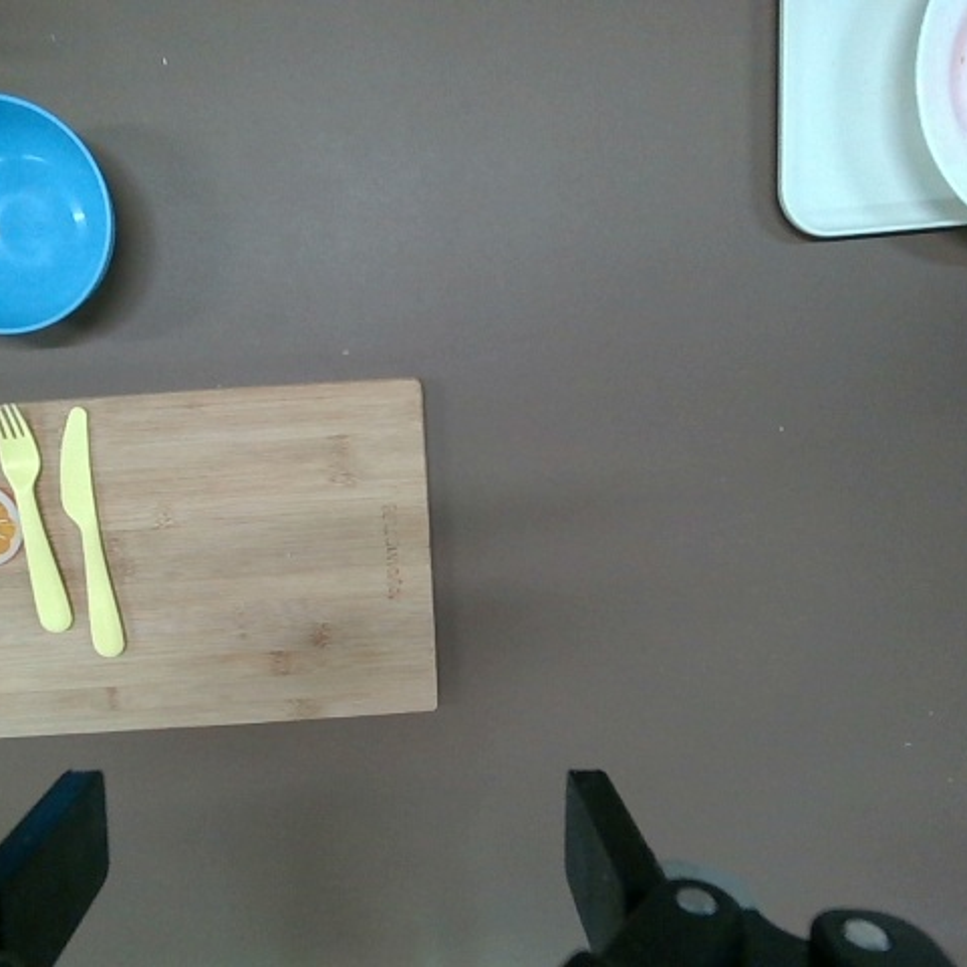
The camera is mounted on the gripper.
Would the gripper still be short of the cutting board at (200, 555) after advancing 30 centimetres in the direction it points? Answer yes or no. Answer: Yes.
Which way is the cutting board, left or right of the gripper jaws? Answer: Left.
